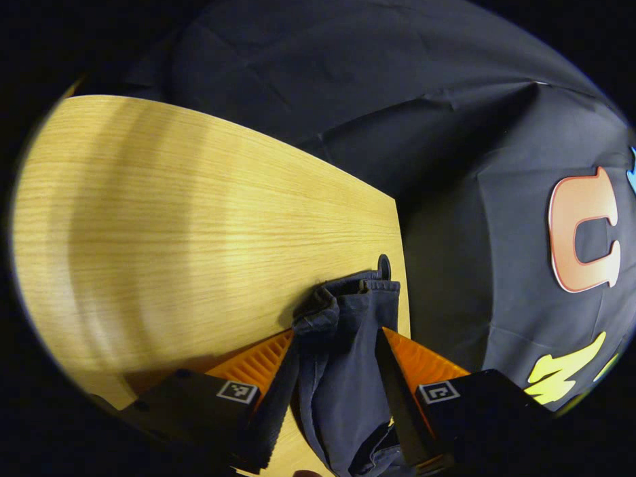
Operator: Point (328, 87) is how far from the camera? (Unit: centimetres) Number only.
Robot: 33.7
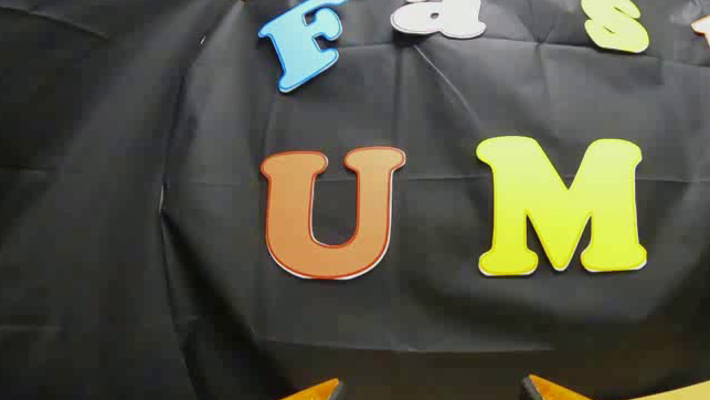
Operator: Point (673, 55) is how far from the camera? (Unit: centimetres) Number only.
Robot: 52.2
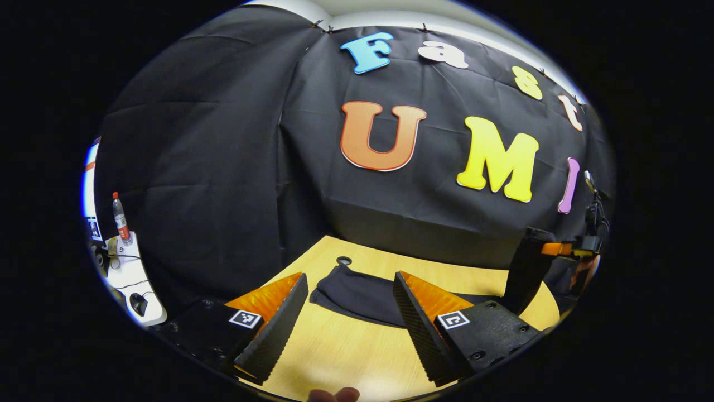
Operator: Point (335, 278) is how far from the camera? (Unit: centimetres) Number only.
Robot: 43.1
